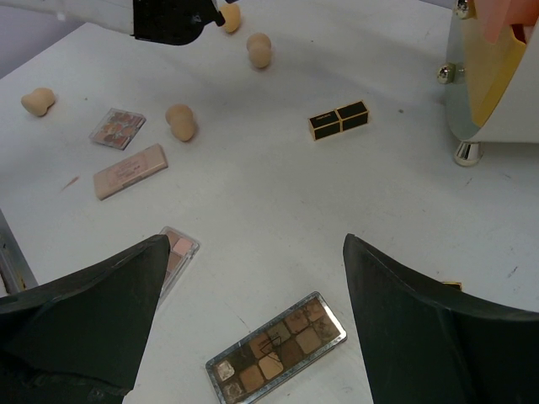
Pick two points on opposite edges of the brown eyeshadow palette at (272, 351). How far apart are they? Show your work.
Physical span: about 5.2 cm
Edge pixels: (258, 329), (289, 377)
Span in the image = sqrt((289 - 258)^2 + (377 - 329)^2) = 57 px
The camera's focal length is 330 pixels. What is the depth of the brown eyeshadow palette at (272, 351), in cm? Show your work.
Distance from the camera = focal length * physical span / span in the image = 330 * 5.2 / 57 = 30.1 cm
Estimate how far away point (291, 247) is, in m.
0.365
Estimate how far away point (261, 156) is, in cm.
43.9
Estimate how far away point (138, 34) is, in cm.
30.9
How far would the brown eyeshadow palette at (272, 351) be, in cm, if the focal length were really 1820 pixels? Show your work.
Distance from the camera = focal length * physical span / span in the image = 1820 * 5.2 / 57 = 166.0 cm
